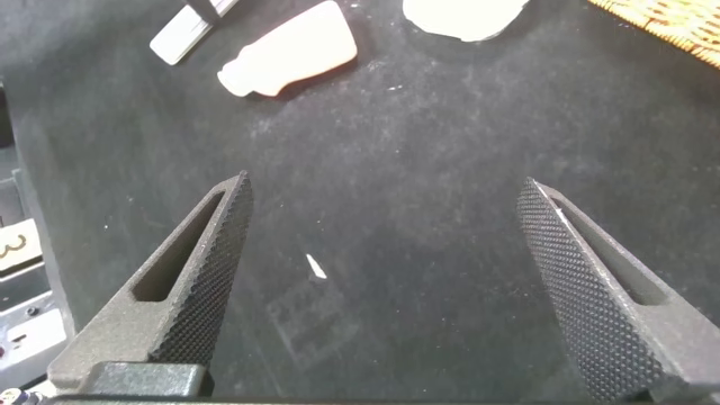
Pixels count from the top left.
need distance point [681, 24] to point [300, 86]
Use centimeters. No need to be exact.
I get 27 centimeters.
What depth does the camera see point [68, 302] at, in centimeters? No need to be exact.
Point [68, 302] sits about 30 centimeters away.
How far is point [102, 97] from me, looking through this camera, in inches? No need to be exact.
It's roughly 15 inches from the lens.
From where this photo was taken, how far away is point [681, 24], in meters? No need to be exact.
Around 0.23 meters.
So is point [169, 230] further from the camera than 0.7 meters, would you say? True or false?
false
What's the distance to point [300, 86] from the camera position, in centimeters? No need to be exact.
The depth is 31 centimeters.
